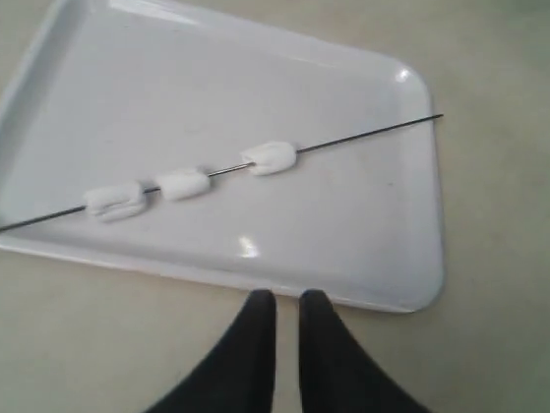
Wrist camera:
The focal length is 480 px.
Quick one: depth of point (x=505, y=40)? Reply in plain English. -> 415 millimetres.
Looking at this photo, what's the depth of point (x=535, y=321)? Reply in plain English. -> I'd say 286 millimetres.
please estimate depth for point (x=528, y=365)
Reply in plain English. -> Somewhere near 271 millimetres.
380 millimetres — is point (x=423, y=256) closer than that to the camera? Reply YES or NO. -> YES
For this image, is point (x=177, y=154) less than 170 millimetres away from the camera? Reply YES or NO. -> NO
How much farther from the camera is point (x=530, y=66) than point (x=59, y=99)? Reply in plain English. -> The gap is 121 millimetres.
